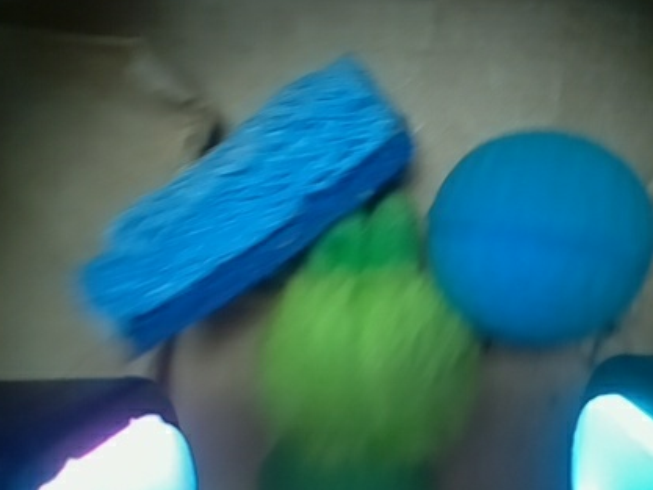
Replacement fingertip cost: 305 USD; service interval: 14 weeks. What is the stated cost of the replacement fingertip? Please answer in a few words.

305 USD

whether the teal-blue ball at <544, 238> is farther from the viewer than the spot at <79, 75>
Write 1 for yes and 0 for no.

0

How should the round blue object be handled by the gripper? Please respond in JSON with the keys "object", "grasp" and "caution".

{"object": "round blue object", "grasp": "close the fingers evenly on opposite sides around its middle", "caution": "use gentle force, as it may roll away"}

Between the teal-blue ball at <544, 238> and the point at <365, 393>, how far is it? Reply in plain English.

Roughly 4.0 centimeters in a straight line.

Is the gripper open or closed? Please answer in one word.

Open

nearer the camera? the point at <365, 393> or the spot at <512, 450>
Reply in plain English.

The point at <365, 393>, I think.

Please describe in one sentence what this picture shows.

The picture shows a blurry view of a blue rectangular block with a rough texture, a round blue ball-like object and a soft-looking green object on a dull brownish surface, with the gripper's fingers at the lower edges.

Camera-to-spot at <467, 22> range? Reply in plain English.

11.2 centimeters.

